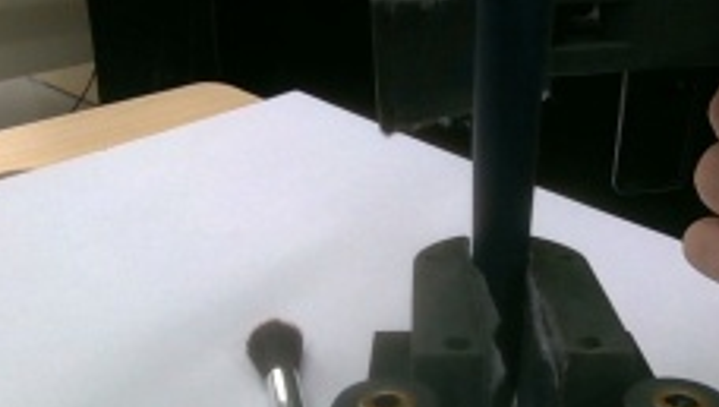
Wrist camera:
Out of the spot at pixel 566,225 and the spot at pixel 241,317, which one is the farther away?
the spot at pixel 566,225
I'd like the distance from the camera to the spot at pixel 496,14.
approximately 8.0 centimetres
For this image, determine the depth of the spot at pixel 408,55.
approximately 11.9 centimetres
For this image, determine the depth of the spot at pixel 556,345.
approximately 7.6 centimetres
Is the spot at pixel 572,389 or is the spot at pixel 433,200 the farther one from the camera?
the spot at pixel 433,200
